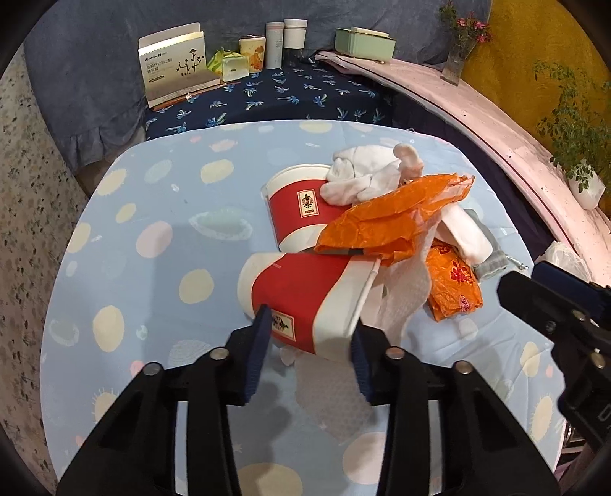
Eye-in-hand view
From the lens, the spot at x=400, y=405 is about 5 cm away.
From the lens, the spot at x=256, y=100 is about 46 cm away.
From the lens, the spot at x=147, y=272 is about 19 cm away.
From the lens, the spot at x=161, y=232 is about 21 cm away.
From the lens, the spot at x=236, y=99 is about 46 cm away.
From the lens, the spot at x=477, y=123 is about 38 cm away.
